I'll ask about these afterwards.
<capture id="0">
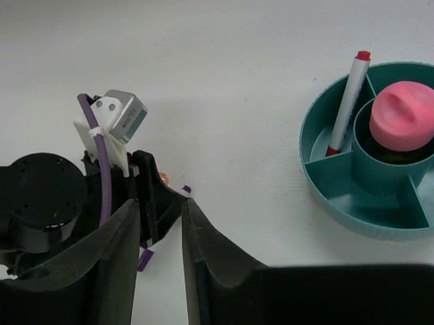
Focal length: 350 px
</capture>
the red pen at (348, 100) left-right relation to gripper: right
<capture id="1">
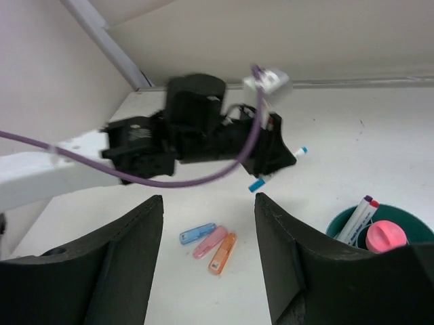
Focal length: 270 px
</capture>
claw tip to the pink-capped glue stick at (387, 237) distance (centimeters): 27.6
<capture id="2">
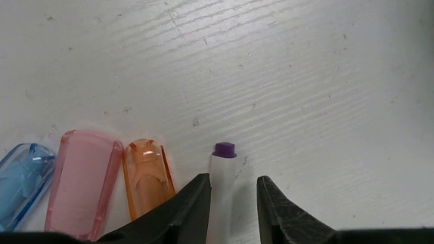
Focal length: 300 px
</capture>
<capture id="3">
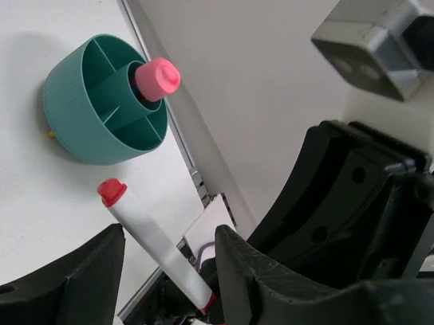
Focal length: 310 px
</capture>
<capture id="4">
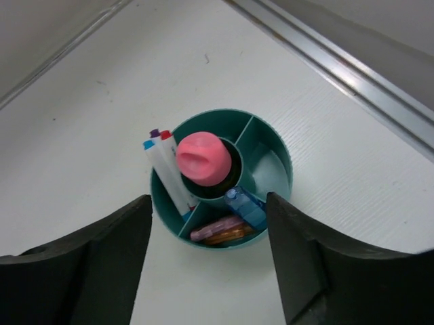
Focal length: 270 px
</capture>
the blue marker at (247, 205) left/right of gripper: right
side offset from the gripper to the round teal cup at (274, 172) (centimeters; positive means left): -7.6
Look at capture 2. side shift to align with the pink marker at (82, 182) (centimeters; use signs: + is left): +7.0
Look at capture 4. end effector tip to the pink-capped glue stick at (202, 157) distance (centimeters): 6.8
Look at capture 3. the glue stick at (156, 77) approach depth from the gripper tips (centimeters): 23.1
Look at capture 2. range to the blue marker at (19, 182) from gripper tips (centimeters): 9.8
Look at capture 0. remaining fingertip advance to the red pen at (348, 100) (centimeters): 16.2
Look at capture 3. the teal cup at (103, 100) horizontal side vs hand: left
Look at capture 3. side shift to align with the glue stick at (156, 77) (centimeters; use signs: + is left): +1.9
